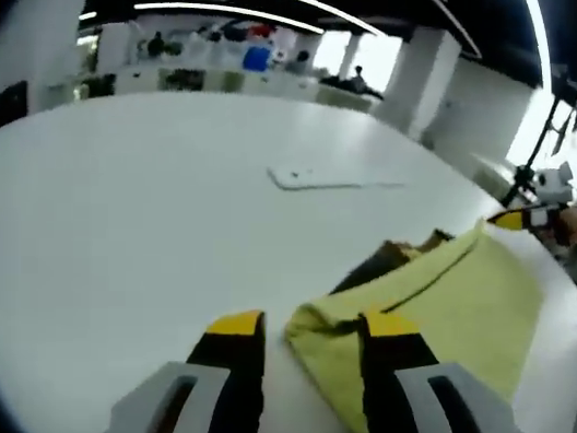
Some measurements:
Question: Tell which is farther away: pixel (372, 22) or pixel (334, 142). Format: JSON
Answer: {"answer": "pixel (372, 22)"}

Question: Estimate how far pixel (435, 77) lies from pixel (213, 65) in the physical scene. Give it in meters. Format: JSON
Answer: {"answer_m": 3.64}

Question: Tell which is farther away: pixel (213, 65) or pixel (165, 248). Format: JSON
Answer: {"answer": "pixel (213, 65)"}

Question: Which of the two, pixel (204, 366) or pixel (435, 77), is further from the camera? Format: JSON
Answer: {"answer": "pixel (435, 77)"}

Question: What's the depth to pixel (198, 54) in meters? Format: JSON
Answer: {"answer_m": 1.54}

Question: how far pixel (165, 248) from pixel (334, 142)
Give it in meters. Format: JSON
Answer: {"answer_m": 0.42}

